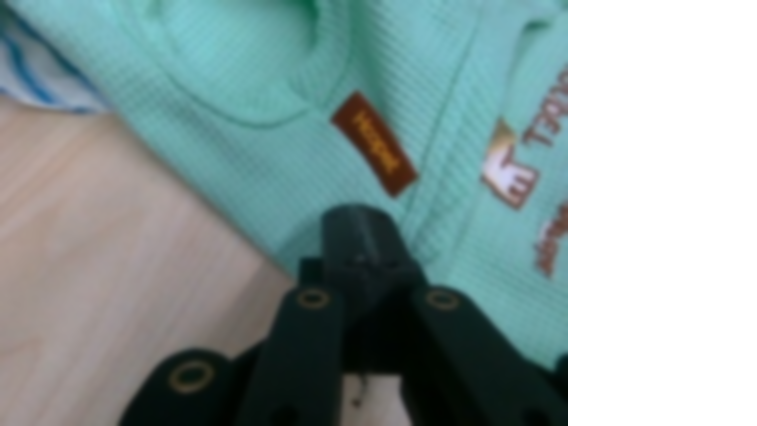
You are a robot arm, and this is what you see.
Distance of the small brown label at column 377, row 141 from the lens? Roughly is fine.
12 cm

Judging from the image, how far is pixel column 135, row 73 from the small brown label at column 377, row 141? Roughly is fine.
7 cm

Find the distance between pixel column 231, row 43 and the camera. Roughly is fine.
13 cm

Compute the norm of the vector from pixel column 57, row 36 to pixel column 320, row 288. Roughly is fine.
9 cm

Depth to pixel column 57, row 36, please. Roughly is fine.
10 cm

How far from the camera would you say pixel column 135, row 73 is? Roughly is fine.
11 cm

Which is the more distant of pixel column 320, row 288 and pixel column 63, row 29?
pixel column 63, row 29

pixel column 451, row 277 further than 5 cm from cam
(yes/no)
yes

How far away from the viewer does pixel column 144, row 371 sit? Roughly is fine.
10 cm

